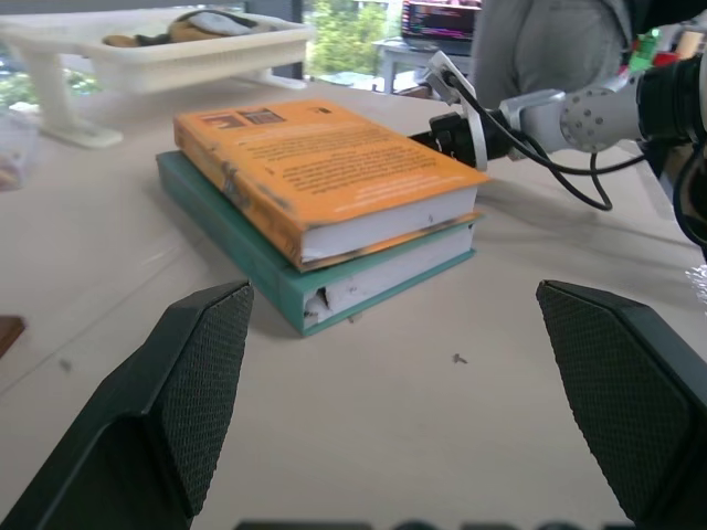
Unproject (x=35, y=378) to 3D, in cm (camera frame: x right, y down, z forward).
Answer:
(-15.5, 5.4, 21.0)

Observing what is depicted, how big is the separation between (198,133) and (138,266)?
12.0 centimetres

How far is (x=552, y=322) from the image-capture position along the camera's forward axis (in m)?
0.096

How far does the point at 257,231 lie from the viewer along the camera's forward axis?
28.5cm

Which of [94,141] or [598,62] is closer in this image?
[94,141]

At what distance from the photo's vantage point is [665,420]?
0.204 ft

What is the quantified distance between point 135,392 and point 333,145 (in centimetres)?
30.5

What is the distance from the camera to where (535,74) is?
36.76 inches

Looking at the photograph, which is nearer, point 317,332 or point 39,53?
point 317,332

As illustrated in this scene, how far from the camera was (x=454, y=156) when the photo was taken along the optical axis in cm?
38.9

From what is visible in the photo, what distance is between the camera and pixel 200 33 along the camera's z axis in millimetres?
552

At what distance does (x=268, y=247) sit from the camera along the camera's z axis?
27.0cm

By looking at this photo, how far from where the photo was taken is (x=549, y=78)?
928 mm

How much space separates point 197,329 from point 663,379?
0.072m

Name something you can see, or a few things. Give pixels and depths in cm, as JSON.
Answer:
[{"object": "teal-covered book", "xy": [376, 277], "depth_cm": 27.3}]

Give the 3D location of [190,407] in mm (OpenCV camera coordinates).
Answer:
(-26, 22, 68)

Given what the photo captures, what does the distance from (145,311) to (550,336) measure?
0.749ft

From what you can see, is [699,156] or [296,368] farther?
[699,156]
